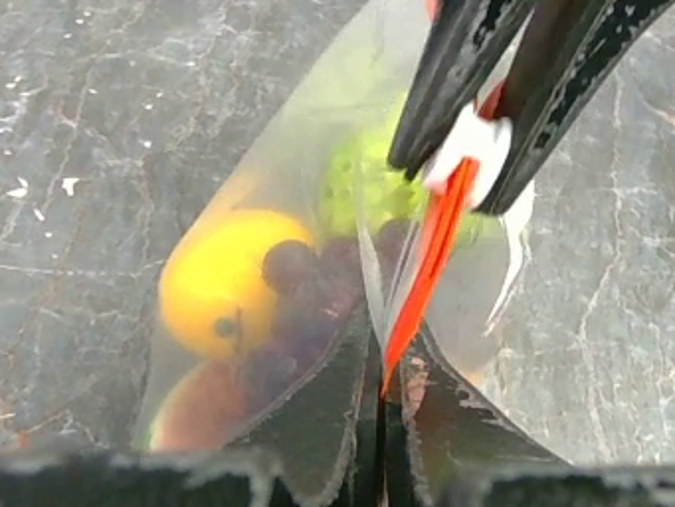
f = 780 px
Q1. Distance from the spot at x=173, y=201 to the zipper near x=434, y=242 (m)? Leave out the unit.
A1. 0.310

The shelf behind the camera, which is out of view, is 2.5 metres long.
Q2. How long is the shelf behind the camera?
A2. The shelf is 2.5 metres long.

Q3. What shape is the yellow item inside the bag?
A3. It is rounded, like a lemon or a small orange.

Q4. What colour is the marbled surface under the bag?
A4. The surface is grey with lighter veins.

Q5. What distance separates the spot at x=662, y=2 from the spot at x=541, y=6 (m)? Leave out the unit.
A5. 0.016

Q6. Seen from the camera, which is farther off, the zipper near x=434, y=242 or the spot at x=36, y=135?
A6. spot at x=36, y=135

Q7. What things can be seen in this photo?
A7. A clear bag with fruit-like items inside, an orange strip with a white piece on it, dark gripper parts and a grey marbled surface.

